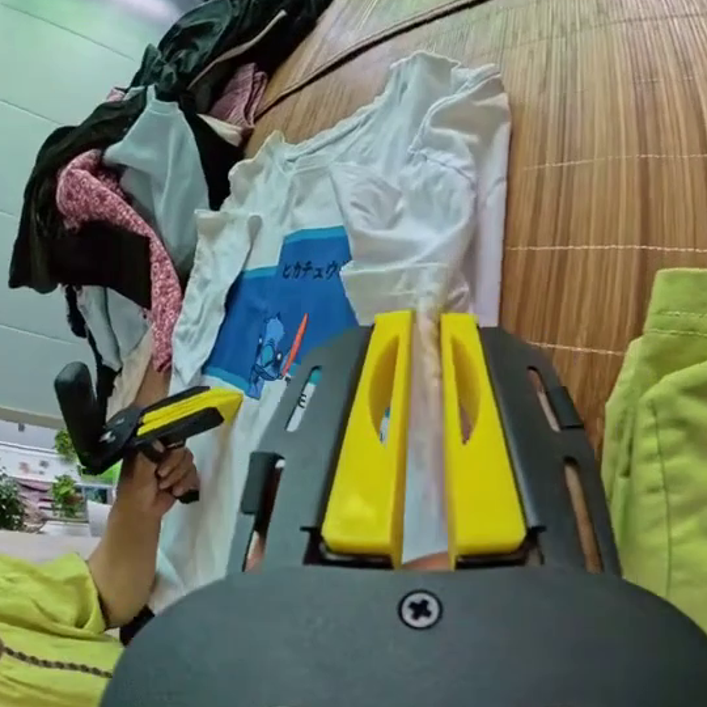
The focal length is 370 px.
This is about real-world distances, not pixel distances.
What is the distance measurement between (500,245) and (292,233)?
249mm

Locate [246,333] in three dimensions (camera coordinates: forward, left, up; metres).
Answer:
(0.419, 0.124, 0.022)

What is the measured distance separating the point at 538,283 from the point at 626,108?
0.132m

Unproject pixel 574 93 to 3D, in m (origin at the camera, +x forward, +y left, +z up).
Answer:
(0.176, -0.143, 0.178)

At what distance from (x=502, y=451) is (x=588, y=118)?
227mm

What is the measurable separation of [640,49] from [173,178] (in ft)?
2.250

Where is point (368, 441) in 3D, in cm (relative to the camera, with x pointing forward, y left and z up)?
(7.9, -0.3, -1.9)

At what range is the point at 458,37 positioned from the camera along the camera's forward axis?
26.4cm

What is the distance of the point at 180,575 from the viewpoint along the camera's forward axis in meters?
0.486

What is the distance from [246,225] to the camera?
0.482 m

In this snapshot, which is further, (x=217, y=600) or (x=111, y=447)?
(x=111, y=447)

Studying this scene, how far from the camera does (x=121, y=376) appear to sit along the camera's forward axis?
91.0 centimetres

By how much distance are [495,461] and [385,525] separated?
2.6 centimetres

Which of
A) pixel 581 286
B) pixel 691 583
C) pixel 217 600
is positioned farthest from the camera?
pixel 581 286

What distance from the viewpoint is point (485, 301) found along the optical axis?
197 mm

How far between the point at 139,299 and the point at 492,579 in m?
0.772

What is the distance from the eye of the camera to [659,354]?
0.106 m

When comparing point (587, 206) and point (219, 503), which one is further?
point (219, 503)

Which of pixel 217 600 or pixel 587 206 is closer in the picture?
pixel 217 600

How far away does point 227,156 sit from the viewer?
22.40 inches

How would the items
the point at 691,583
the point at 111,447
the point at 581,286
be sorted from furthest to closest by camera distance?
1. the point at 111,447
2. the point at 581,286
3. the point at 691,583

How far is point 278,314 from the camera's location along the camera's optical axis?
1.213 ft

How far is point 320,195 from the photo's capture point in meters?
0.358
